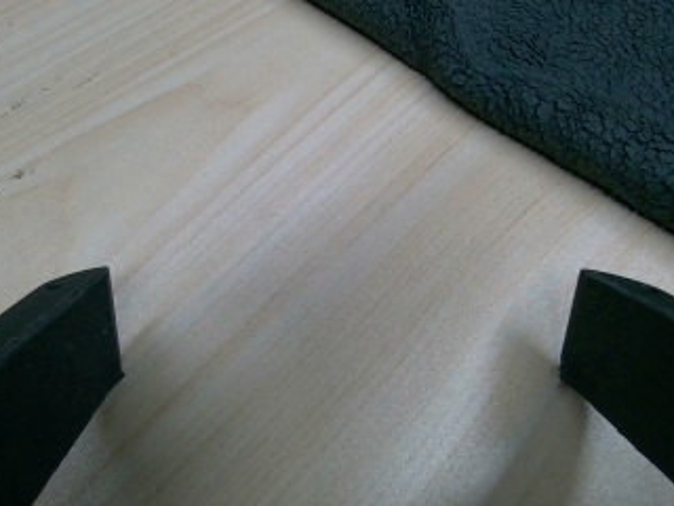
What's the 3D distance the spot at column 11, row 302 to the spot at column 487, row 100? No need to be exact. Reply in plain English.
That's roughly 13 cm.
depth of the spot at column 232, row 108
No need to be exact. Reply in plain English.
Maybe 13 cm.
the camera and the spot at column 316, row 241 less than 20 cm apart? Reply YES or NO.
YES
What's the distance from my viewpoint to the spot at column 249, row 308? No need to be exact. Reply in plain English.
About 10 cm from the camera.
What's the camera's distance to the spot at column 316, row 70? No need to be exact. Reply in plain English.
14 cm from the camera.
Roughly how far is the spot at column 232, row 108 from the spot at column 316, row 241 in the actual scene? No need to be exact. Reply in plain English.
Approximately 5 cm.
